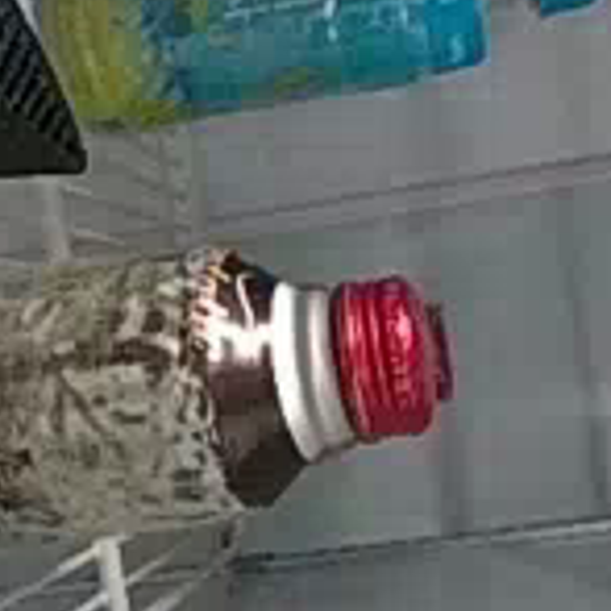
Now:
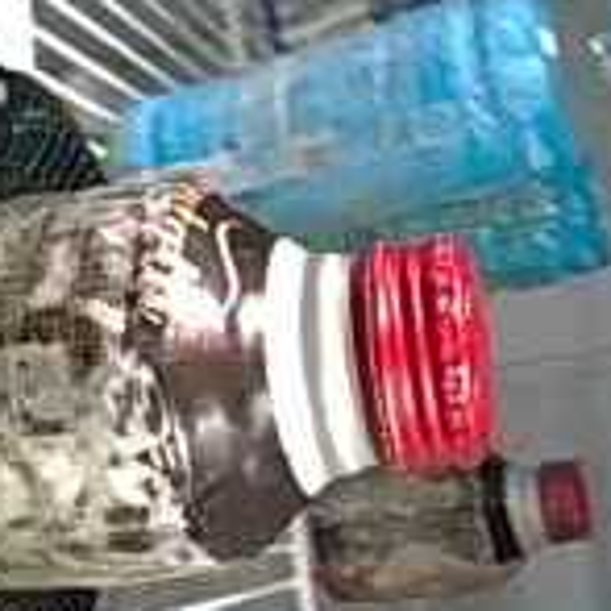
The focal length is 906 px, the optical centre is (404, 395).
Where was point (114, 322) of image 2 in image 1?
moved
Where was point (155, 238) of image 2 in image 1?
moved
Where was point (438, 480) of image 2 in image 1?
hidden
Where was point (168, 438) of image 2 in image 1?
moved
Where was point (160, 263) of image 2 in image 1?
moved
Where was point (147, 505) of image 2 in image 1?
moved
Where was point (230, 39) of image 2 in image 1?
out of view
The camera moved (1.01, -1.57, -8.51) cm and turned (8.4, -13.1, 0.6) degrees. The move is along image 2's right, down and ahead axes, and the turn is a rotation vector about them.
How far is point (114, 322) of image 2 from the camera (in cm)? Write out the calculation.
Same point in image 1: it moved, so can't triangulate
Depth ≈ 12.5 cm
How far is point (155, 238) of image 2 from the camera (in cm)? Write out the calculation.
Same point in image 1: it moved, so can't triangulate
Depth ≈ 13.4 cm
